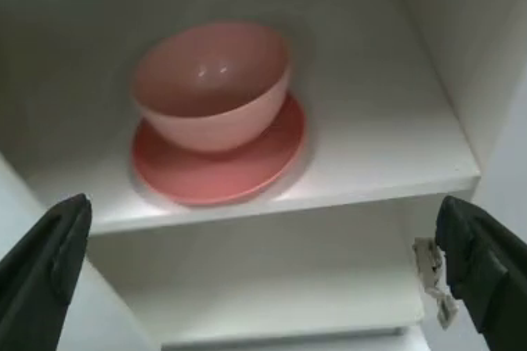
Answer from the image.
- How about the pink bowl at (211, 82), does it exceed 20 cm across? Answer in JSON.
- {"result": false}
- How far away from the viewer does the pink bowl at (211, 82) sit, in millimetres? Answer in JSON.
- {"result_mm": 444}
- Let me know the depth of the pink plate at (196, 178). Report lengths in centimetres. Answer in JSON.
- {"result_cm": 39.6}
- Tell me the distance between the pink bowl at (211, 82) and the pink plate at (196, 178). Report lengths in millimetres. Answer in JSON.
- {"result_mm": 111}
